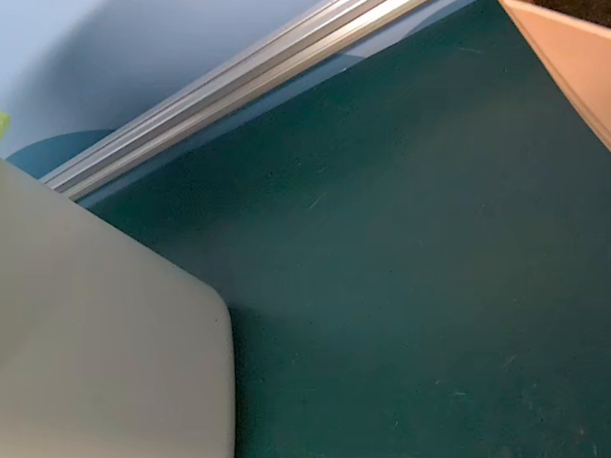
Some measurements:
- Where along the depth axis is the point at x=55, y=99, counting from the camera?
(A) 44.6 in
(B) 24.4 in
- B
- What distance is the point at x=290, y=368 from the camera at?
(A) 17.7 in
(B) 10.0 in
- A
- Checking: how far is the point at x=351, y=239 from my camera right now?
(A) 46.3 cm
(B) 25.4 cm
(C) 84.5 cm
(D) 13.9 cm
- A
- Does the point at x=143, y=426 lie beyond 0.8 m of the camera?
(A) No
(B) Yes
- A
